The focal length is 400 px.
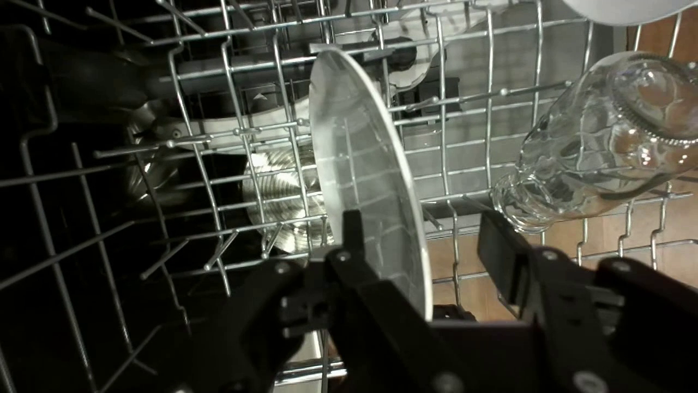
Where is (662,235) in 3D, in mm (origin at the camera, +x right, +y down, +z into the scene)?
(309, 38, 398)

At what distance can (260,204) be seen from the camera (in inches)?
14.10

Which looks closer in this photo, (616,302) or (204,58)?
(616,302)

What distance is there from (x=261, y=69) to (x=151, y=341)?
254 mm

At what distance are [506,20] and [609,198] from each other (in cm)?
21.2

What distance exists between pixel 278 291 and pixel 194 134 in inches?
11.11

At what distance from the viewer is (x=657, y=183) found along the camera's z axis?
236 mm

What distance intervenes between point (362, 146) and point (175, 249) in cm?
19.7

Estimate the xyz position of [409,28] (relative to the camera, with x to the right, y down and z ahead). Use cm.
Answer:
(5.1, -15.1, 35.7)

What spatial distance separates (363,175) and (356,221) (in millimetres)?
82

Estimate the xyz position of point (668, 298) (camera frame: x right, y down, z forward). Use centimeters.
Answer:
(8.1, 2.6, 10.2)

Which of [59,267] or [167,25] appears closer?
[59,267]

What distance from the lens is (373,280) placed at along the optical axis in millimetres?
107

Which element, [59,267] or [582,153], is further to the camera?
[59,267]

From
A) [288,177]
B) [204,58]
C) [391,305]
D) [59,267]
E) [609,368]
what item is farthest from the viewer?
[288,177]

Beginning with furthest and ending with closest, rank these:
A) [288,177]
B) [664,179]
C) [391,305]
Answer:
[288,177] → [664,179] → [391,305]

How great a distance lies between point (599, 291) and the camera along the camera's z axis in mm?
115

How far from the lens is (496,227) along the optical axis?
5.93 inches

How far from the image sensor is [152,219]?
35.7 cm

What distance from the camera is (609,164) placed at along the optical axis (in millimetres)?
230

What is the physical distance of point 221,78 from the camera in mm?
316

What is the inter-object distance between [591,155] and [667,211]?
0.236 m

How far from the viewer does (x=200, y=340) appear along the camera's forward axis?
0.089 m
